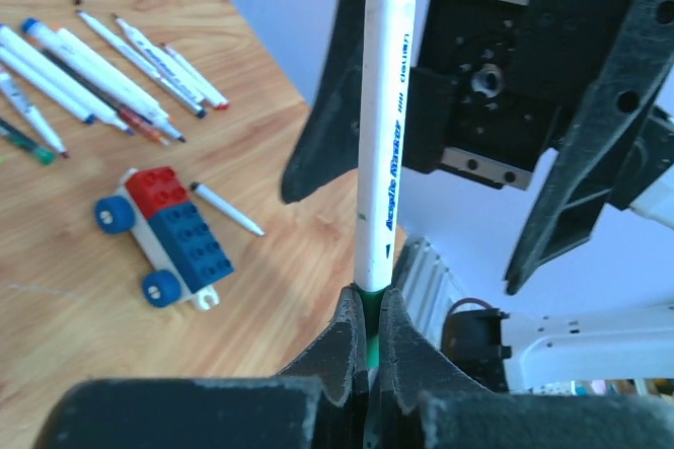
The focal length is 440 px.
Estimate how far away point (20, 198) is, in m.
0.286
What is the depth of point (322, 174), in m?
0.191
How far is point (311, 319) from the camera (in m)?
0.455
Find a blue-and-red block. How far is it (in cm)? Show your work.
Pixel: (160, 197)
Edges: (144, 170), (213, 282)
Span in the image = sqrt((213 - 144)^2 + (282 - 170)^2) = 132 px
Real span: about 9.4 cm
Distance from the camera = focal length * real span / span in the image = 440 * 9.4 / 132 = 31.3 cm
